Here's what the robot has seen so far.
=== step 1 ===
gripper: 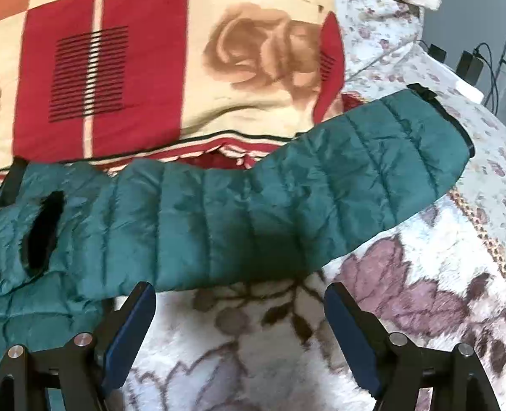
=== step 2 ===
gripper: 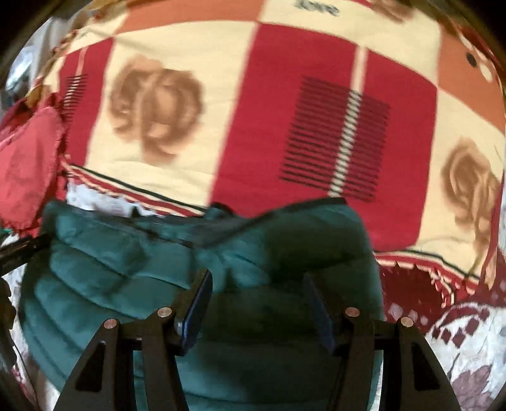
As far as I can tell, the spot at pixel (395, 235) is 20.7 centimetres from the camera.
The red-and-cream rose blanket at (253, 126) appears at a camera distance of 20.3 centimetres.
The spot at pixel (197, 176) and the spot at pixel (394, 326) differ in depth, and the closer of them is the spot at pixel (394, 326).
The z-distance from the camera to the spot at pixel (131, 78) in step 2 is 19.4 centimetres.
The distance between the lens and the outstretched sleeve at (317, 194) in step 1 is 25.2 centimetres.
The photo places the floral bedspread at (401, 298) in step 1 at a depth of 18.6 centimetres.
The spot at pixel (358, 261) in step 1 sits 23.0 centimetres from the camera.
